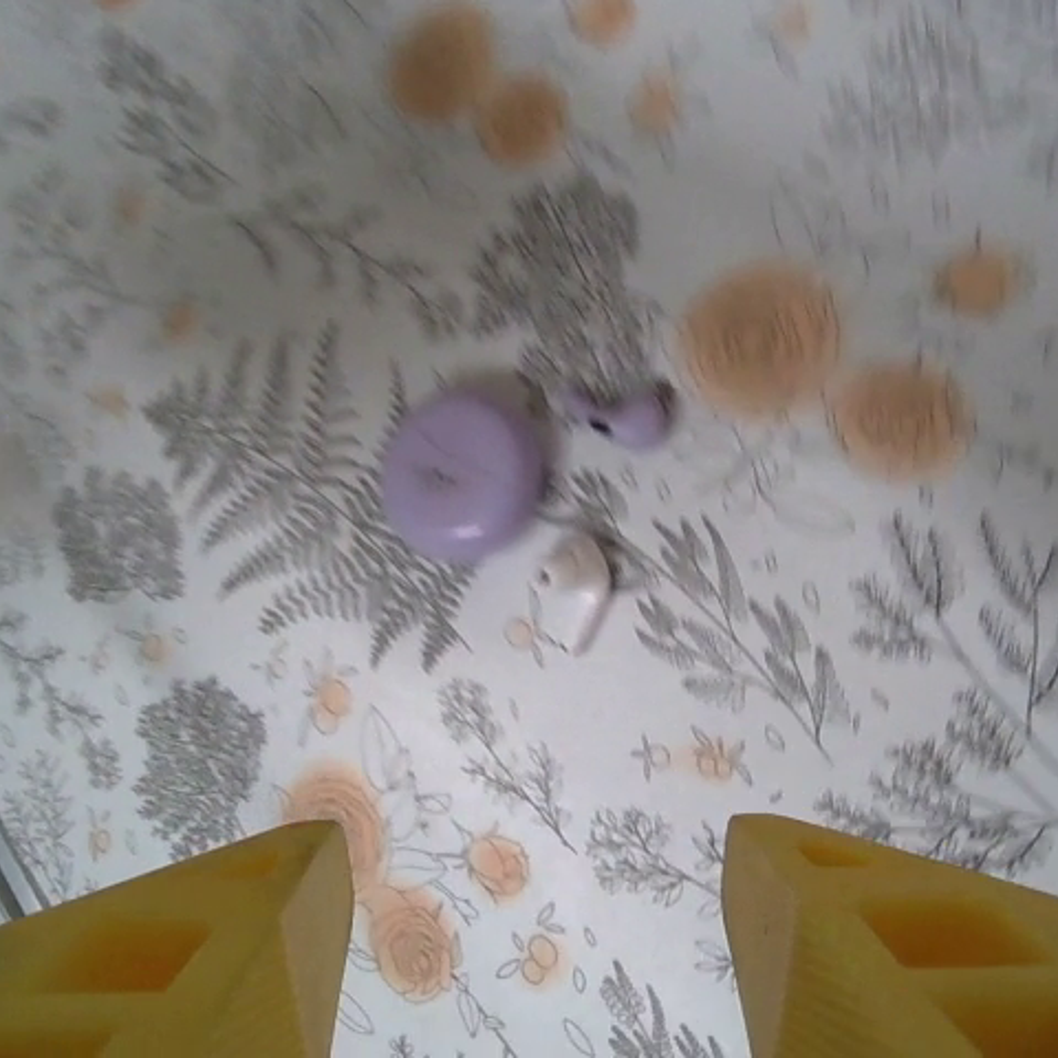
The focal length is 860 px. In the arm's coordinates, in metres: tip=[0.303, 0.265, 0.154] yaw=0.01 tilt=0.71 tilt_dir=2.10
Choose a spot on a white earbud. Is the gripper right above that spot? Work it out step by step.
White earbud: at (571, 591)
Spot straight below the gripper: (749, 746)
Offset right in the picture ≈ -0.044 m
Offset up in the picture ≈ 0.040 m
Picture right, in the arm's axes = (cos(yaw), sin(yaw)) = (cos(0.01), sin(0.01)) = (1.000, 0.010)
Picture up, in the arm's axes = (-sin(yaw), cos(yaw)) = (-0.010, 1.000)
Move = offset right × picture right + offset up × picture up = -0.044 × (1.000, 0.010) + 0.040 × (-0.010, 1.000) = (-0.044, 0.040) m
Goal = tip + move = (0.303, 0.265) + (-0.044, 0.040) = (0.259, 0.305) m
Distance to move = √((-0.044)² + 0.040²) = 0.059 m
Lined up (within 0.02 m)? 0.059 ≥ 0.02, so no
